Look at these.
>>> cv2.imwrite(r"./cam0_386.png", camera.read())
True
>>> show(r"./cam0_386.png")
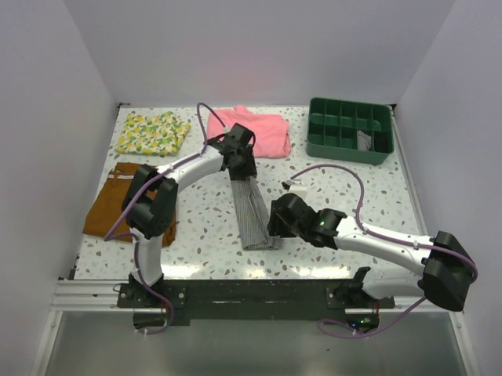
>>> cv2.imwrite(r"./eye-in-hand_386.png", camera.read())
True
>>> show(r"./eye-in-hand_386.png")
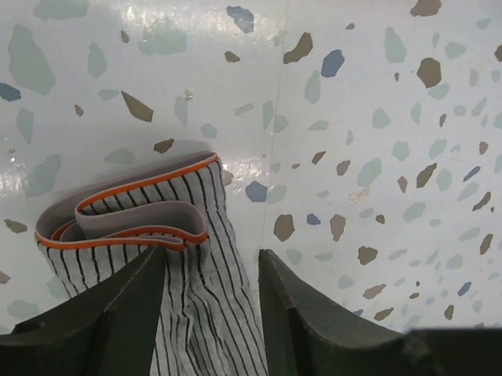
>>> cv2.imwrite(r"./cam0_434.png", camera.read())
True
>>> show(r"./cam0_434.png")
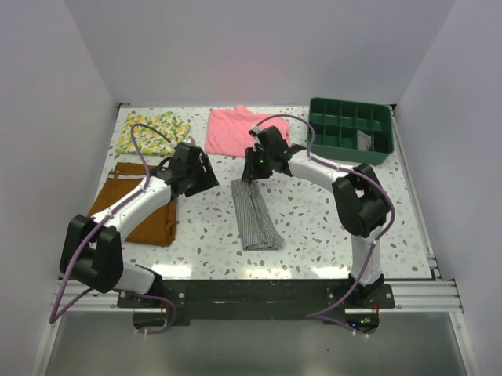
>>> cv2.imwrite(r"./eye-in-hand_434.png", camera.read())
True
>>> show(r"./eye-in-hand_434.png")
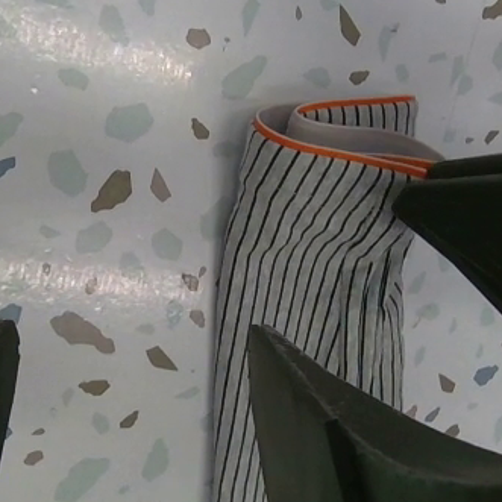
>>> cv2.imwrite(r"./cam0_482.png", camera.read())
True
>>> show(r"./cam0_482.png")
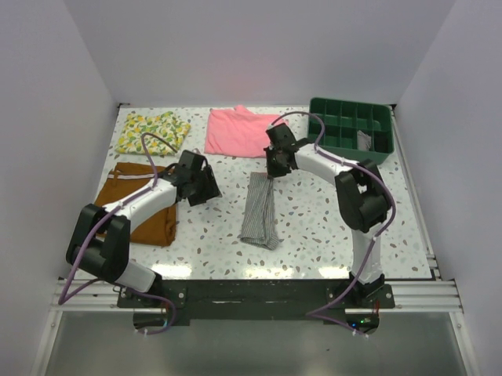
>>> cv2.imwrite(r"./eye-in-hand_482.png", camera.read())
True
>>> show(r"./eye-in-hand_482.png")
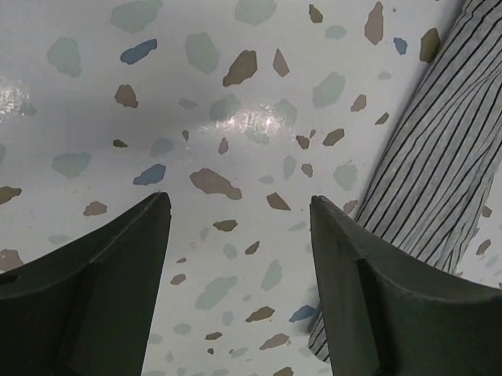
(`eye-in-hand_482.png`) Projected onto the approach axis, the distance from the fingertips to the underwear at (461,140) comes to 82 millimeters.
